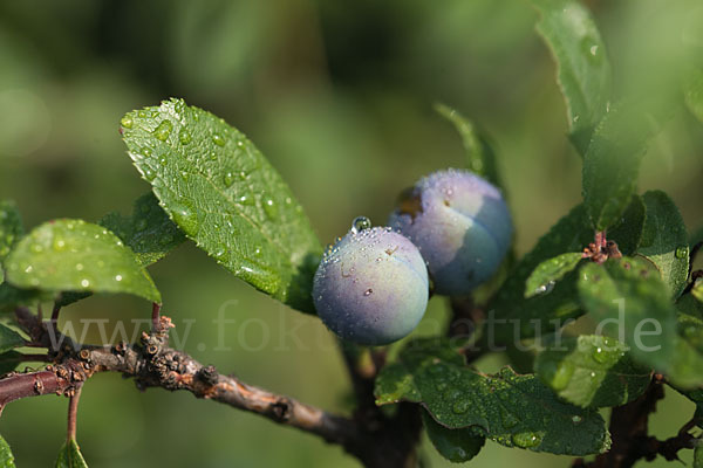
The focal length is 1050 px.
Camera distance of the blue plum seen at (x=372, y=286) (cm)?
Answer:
Roughly 10.8cm.
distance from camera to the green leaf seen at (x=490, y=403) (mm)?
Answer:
That's 104mm.
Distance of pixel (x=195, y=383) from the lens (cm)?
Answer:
Maybe 10.8cm.
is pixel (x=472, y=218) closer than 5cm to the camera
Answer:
No.
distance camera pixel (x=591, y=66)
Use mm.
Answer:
122mm or so.
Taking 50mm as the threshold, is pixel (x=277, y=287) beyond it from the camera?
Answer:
Yes.
